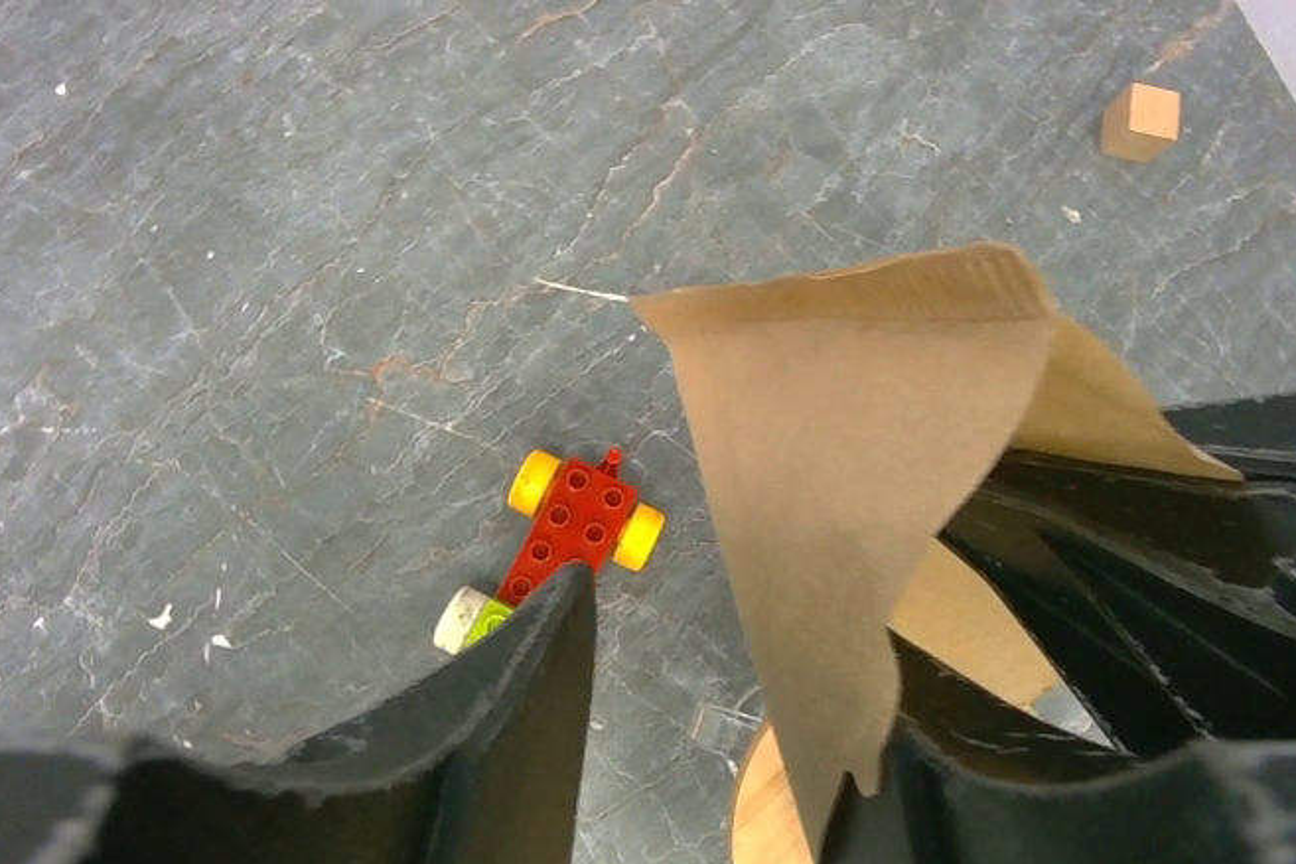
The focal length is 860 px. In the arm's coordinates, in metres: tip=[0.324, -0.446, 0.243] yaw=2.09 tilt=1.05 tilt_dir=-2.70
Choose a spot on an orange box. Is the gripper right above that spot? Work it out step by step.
Orange box: at (1145, 113)
Where the gripper would land: (626, 603)
Gap right in the image ≈ 0.244 m
Gap up in the image ≈ 0.229 m
Image right, in the arm's axes = (cos(yaw), sin(yaw)) = (cos(2.09), sin(2.09)) = (-0.496, 0.868)
Image up, in the arm's axes = (-sin(yaw), cos(yaw)) = (-0.868, -0.496)
Move = gap right × image right + gap up × image up = 0.244 × (-0.496, 0.868) + 0.229 × (-0.868, -0.496) = (-0.320, 0.098) m
Goal = tip + move = (0.324, -0.446) + (-0.320, 0.098) = (0.004, -0.348) m
Distance to move = √((-0.320)² + 0.098²) = 0.335 m
Lined up (within 0.02 m)? 0.335 ≥ 0.02, so no
